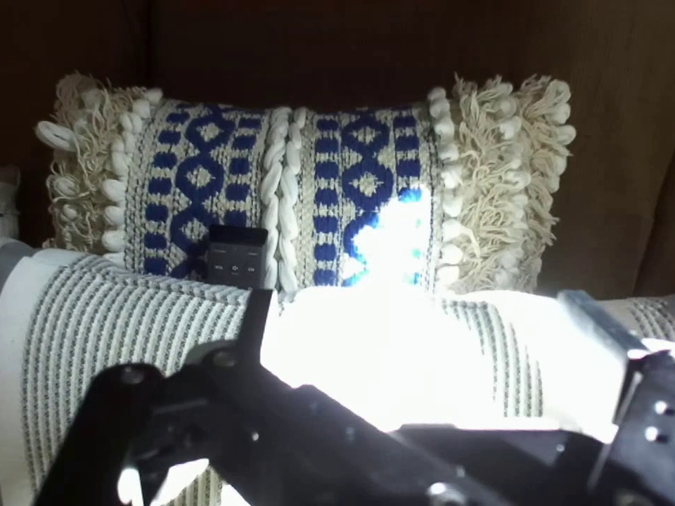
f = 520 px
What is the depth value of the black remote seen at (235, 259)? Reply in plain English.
From the viewpoint of this photo, the black remote seen at (235, 259) is 39.4 centimeters away.
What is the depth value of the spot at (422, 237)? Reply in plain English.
From the viewpoint of this photo, the spot at (422, 237) is 41.3 centimeters away.
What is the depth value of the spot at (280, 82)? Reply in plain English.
From the viewpoint of this photo, the spot at (280, 82) is 50.9 centimeters away.
